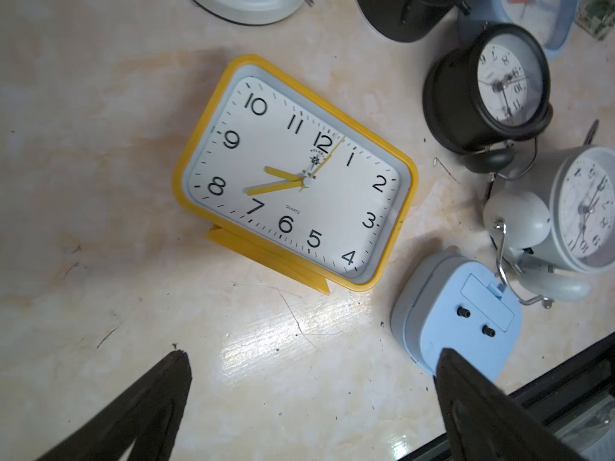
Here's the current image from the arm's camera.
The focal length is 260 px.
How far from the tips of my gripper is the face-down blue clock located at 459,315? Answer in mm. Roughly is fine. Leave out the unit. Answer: 153
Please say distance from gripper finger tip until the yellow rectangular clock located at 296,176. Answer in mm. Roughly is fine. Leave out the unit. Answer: 110
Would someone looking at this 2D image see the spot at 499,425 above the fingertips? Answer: no
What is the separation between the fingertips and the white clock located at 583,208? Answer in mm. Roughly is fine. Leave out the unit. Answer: 269
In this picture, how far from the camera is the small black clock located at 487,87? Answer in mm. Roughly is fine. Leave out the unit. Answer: 203
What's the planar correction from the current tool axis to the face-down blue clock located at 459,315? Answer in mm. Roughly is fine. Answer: 115 right, 60 down
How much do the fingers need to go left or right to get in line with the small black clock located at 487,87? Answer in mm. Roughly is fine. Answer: 141 right
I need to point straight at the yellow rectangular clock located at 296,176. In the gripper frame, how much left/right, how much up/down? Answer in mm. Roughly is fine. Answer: 8 left, 35 up
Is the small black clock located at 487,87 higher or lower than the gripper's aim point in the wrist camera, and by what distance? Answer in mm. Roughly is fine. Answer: 84 up
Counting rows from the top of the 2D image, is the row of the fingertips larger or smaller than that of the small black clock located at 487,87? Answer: larger
